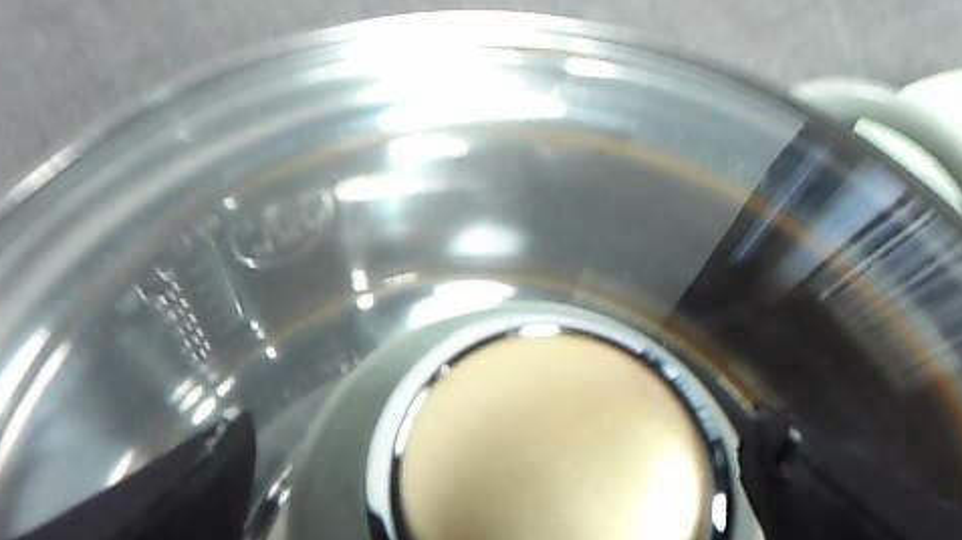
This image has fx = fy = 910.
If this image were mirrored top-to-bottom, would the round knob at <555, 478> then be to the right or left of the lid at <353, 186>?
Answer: right
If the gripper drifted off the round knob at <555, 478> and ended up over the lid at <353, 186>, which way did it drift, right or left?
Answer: left
